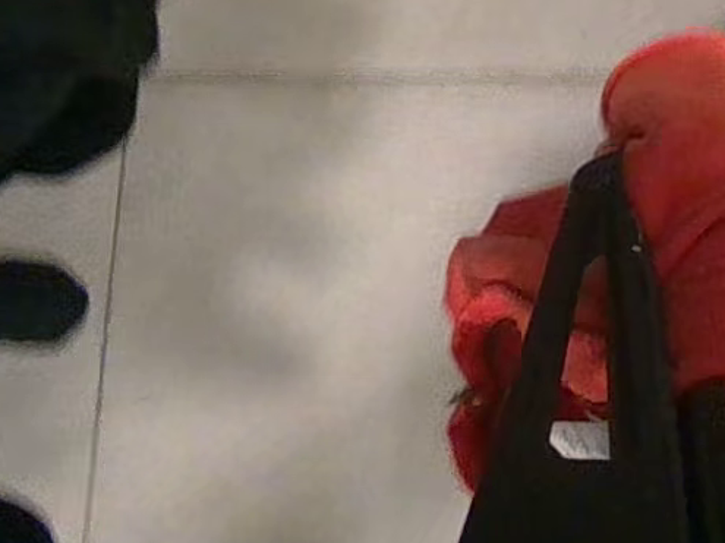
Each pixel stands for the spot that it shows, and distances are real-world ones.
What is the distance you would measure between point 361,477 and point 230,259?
0.837 feet

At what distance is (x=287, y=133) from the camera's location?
3.266 ft

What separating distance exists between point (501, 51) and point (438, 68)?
0.065 meters

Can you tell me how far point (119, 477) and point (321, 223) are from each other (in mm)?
327

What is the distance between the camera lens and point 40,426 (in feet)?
3.556

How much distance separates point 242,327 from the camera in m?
0.997

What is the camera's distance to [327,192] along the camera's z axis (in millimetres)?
971

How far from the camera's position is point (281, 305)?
0.981m

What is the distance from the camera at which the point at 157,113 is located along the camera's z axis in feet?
3.416

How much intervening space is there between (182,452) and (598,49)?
1.856 ft

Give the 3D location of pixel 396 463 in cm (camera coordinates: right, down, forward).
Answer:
(3.5, 17.7, 91.5)

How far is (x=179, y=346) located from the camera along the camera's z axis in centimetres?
102.4

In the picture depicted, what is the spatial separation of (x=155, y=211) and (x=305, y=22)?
0.248 meters

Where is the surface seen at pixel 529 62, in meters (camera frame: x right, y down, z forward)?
(0.158, -0.200, 0.892)

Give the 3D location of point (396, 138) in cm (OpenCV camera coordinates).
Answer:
(3.5, -13.1, 94.5)

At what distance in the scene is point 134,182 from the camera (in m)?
1.063

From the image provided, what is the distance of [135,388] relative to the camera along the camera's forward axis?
3.414 ft

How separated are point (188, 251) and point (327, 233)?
15.4 centimetres
